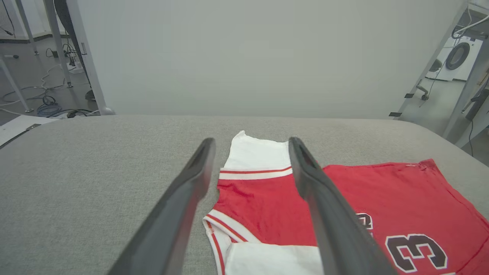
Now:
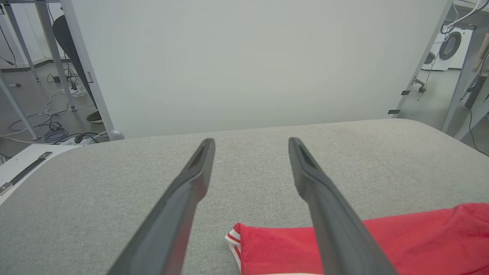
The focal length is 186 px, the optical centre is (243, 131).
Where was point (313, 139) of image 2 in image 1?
[310, 131]
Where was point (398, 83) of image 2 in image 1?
[401, 86]
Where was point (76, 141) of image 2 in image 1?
[68, 116]
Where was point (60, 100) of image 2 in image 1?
[57, 75]
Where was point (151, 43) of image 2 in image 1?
[149, 17]
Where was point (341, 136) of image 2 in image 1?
[339, 131]
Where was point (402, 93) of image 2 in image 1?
[406, 96]
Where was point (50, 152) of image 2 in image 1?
[39, 125]
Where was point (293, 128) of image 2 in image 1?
[290, 119]
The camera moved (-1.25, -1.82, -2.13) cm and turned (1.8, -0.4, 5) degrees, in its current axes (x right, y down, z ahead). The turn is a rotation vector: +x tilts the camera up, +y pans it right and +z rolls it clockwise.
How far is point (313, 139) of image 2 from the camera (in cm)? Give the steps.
Same point in image 1: (310, 131)
Lens distortion: small
Corrected for the turn = (310, 131) rotated by (-1.8, 0.4, -5) degrees = (311, 131)
Parallax in y = 131 - 139 = -8 px, too small to triangulate
Depth ≈ 45.3 cm
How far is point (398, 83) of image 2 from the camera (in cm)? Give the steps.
Same point in image 1: (401, 86)
Lens distortion: small
Corrected for the turn = (401, 86) rotated by (-1.8, 0.4, -5) degrees = (398, 78)
Parallax in y = 78 - 83 = -5 px, too small to triangulate
Depth ≈ 75.8 cm
